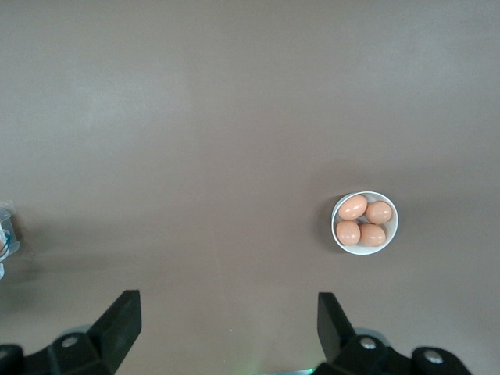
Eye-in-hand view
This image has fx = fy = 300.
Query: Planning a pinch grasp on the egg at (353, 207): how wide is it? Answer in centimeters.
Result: ~4 centimeters.
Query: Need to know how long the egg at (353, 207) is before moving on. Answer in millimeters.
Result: ~56 millimeters.
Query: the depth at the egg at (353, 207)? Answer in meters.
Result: ~0.53 meters.
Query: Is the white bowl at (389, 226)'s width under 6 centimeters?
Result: No.
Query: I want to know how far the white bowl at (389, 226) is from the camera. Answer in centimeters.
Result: ~54 centimeters.
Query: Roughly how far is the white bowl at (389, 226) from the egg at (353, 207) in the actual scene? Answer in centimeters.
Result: ~8 centimeters.
